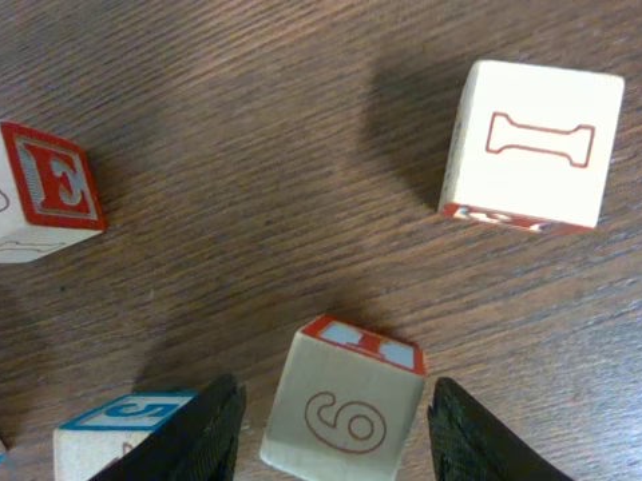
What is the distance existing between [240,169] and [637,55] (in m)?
0.115

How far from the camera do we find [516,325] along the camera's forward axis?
11.6 cm

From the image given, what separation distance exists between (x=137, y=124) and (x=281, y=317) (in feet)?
0.255

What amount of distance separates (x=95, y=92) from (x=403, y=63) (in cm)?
10.1

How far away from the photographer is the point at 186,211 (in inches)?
5.37

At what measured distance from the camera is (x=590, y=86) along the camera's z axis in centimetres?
8.6

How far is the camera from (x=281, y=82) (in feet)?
0.433

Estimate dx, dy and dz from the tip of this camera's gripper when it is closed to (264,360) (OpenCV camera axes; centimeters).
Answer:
(-1.9, 0.1, 3.5)

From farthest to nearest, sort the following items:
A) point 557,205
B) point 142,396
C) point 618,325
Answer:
point 142,396 > point 618,325 > point 557,205

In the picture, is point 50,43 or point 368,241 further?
point 50,43

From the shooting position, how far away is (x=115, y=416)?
0.115 m

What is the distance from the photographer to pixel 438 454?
8.8 centimetres

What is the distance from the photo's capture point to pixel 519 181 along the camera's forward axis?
88 mm

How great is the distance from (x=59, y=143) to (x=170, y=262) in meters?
0.049

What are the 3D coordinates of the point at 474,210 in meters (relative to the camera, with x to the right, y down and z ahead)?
(0.035, -0.007, 0.097)

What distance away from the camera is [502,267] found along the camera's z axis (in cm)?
11.7

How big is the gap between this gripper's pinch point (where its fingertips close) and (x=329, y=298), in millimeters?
36

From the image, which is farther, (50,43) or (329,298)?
(50,43)

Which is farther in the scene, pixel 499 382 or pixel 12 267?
pixel 12 267

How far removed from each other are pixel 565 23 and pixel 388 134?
5.7cm

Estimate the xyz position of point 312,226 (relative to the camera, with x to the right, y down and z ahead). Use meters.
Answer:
(-0.002, -0.004, 0.128)

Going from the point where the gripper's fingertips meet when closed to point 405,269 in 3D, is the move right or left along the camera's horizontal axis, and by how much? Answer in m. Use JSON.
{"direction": "right", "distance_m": 0.022}

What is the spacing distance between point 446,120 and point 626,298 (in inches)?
2.65

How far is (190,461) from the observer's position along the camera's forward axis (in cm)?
6.6

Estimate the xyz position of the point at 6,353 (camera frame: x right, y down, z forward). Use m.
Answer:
(-0.106, 0.038, 0.147)

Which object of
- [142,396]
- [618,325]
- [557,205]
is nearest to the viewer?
[557,205]

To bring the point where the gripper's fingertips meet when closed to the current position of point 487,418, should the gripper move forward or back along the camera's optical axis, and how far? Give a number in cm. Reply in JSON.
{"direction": "back", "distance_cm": 2.3}
